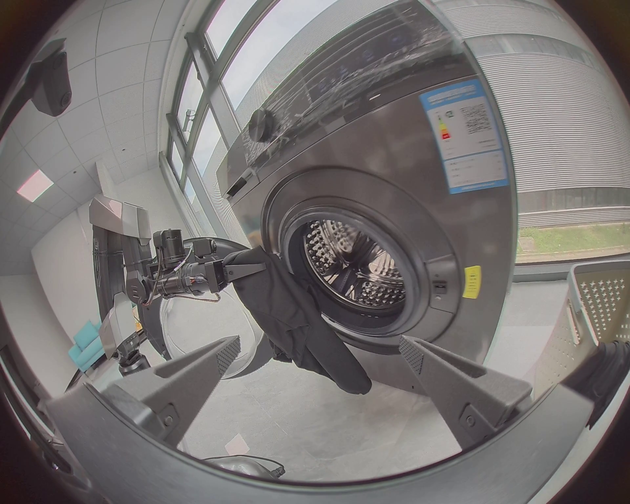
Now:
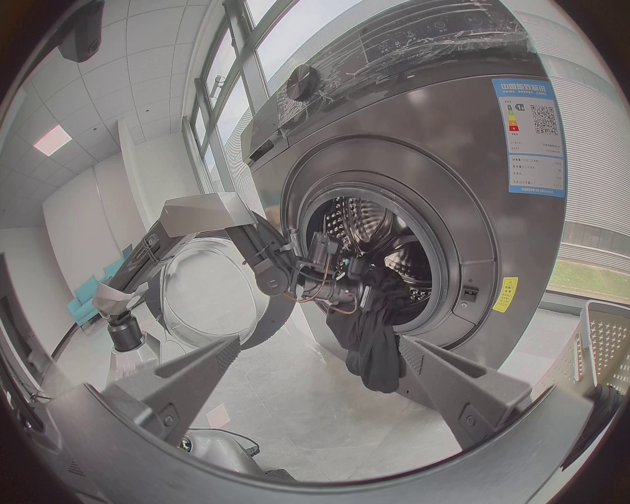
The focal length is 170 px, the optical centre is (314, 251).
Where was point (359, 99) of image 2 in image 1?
[309, 135]
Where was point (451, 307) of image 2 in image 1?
[428, 302]
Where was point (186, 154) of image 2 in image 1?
[167, 188]
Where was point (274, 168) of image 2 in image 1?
[250, 201]
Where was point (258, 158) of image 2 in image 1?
[235, 193]
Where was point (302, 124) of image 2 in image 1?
[267, 162]
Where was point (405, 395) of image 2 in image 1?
[412, 390]
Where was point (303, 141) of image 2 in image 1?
[270, 176]
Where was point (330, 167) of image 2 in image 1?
[296, 196]
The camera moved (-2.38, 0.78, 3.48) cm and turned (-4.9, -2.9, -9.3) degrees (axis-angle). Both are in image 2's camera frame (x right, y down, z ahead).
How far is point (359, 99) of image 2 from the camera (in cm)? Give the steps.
In image 1: (309, 135)
Lens distortion: too large to triangulate
Depth by eye ≈ 16.0 cm
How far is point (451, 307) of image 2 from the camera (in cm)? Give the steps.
In image 1: (428, 302)
Lens distortion: too large to triangulate
Depth by eye ≈ 20.6 cm
